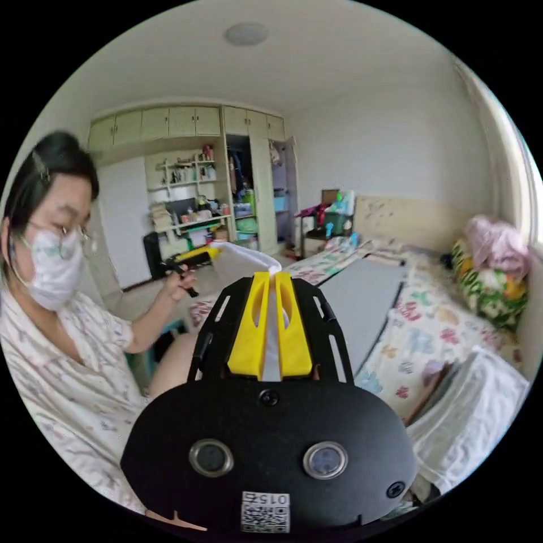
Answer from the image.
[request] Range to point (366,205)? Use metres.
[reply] approximately 2.14 meters
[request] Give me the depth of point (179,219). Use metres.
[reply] approximately 2.49 meters
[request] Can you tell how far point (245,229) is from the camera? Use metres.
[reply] approximately 3.11 meters
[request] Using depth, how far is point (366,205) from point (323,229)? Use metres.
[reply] approximately 0.83 meters
